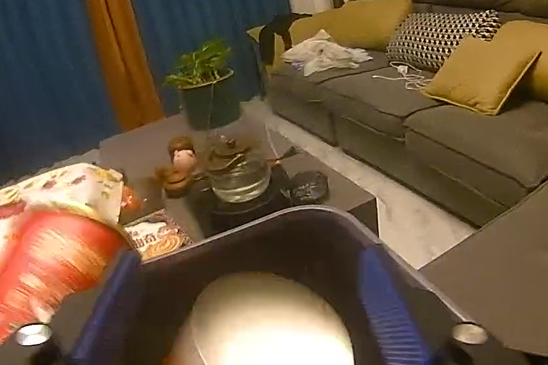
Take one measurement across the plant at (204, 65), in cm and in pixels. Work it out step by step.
Real size: about 23.3 cm
Edge pixels: (169, 84), (231, 52)
Size in pixels = sqrt((231 - 169)^2 + (84 - 52)^2) = 70 px
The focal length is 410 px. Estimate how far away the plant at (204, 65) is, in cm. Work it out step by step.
Depth = focal length * real size / size in pixels = 410 * 23.3 / 70 = 136.5 cm
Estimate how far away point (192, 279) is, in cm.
27.0
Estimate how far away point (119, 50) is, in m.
2.888
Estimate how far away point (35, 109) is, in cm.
278.3
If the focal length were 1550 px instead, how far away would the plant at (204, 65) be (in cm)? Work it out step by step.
Depth = focal length * real size / size in pixels = 1550 * 23.3 / 70 = 515.9 cm
